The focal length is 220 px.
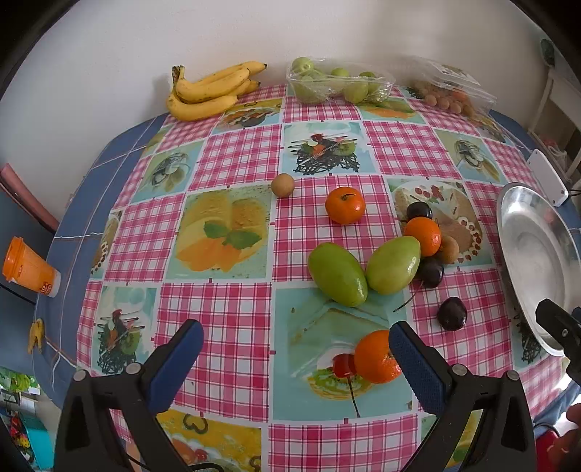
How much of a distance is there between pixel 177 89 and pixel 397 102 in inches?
17.74

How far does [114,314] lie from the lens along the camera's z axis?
20.1 cm

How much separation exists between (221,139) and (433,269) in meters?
0.340

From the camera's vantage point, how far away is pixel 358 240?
0.209 meters

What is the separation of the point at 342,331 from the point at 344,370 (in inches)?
1.31

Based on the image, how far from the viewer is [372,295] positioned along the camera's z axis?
0.184m

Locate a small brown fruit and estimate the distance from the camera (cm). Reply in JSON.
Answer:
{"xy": [282, 185], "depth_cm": 22.5}

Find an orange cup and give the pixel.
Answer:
[29, 269]

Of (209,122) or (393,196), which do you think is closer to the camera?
(393,196)

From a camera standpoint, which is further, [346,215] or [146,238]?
[146,238]

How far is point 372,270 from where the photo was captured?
16.6 centimetres

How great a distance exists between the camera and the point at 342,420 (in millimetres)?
139

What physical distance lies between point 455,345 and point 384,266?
0.106 m

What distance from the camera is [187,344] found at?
0.280 feet

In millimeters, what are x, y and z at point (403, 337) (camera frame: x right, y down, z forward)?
(50, 38, 90)

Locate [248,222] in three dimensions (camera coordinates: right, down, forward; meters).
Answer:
(-0.048, -0.035, 0.232)

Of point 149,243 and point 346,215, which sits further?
point 149,243

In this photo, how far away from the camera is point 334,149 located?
0.269 m

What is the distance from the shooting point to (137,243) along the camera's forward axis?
243mm
